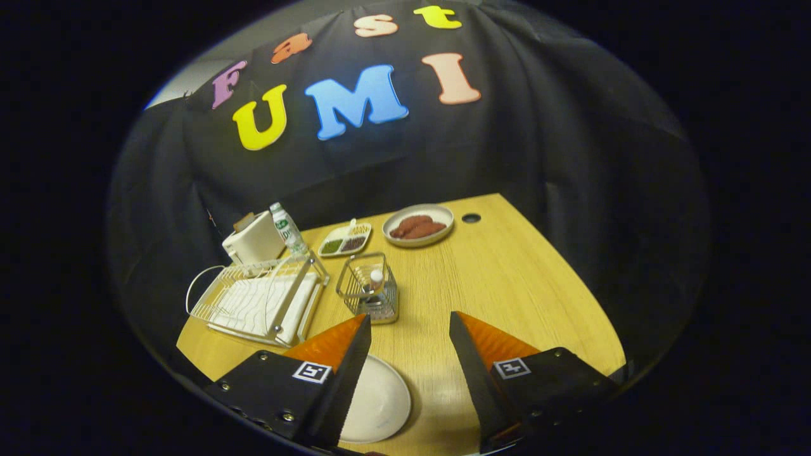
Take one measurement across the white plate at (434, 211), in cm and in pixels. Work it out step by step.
Real span ≈ 20.0 cm
Edges: (384, 234), (453, 217)
Apparent span = √((453 - 384)² + (234 - 217)²) = 71 px
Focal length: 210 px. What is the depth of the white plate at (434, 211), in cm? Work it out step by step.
Distance from the camera = focal length × real span / apparent span = 210 × 20.0 / 71 = 59.2 cm
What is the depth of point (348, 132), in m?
0.616
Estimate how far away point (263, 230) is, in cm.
54.3
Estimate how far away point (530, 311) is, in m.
0.274
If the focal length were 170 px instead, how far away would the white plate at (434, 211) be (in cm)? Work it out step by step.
Distance from the camera = focal length × real span / apparent span = 170 × 20.0 / 71 = 47.9 cm
